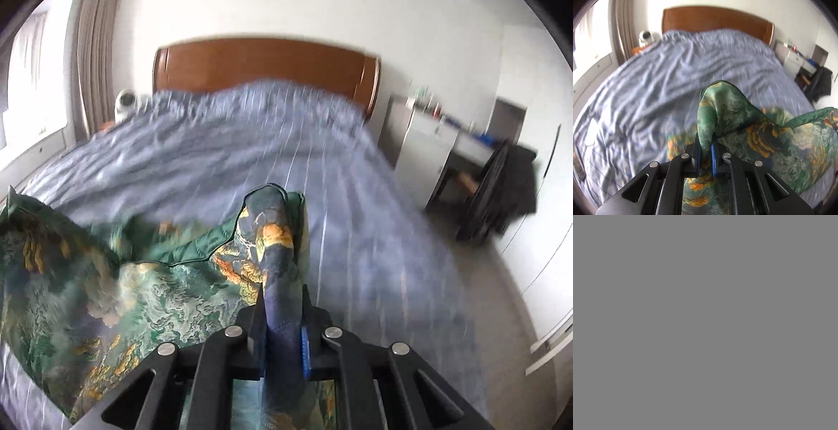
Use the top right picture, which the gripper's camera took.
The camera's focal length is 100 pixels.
<question>Let me know whether the bed near 672,74 is farther from the camera than 700 millimetres. (yes/no)</question>
<answer>No.</answer>
<question>Which object lies further away from the lens, point 635,44 or point 747,63?</question>
<answer>Looks like point 635,44.</answer>
<question>What's the depth of point 641,60 in this frame?</question>
<answer>Close to 581 millimetres.</answer>
<question>How far off is point 641,60 from the bed near 672,74?</question>
<answer>Approximately 387 millimetres.</answer>
<question>What depth would a depth sensor at the camera report for point 736,64?</question>
<answer>Around 630 millimetres.</answer>
<question>camera to point 695,66 distance pls</question>
<answer>It's roughly 524 millimetres from the lens.</answer>
<question>What's the distance from my viewpoint to point 657,165?</question>
<answer>Around 61 millimetres.</answer>
<question>Range to point 759,38?</question>
<answer>The depth is 1149 millimetres.</answer>
